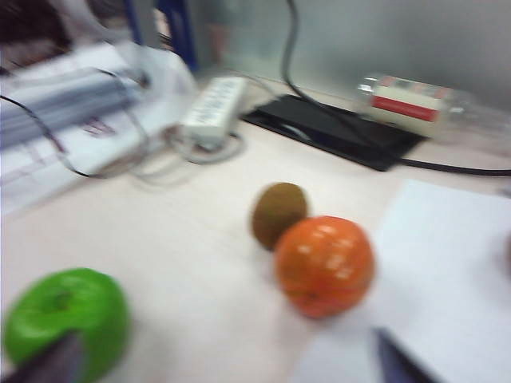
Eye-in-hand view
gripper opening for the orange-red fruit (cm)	7
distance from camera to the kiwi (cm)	33
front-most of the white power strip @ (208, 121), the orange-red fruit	orange-red fruit
